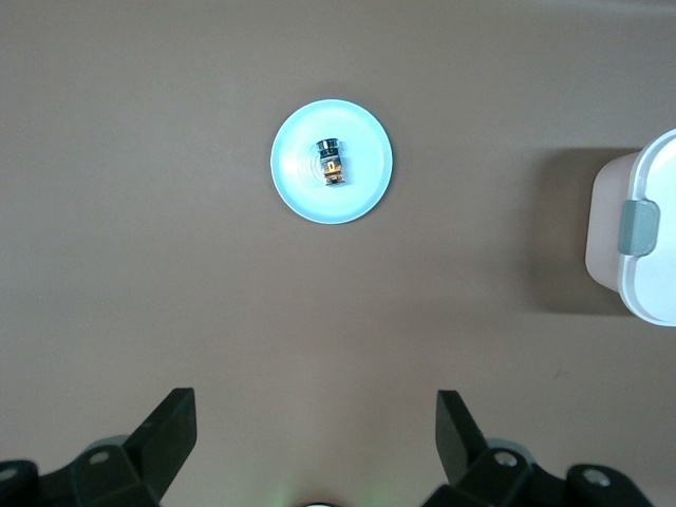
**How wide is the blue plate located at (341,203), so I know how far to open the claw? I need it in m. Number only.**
0.183

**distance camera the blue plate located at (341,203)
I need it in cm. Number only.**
64.1

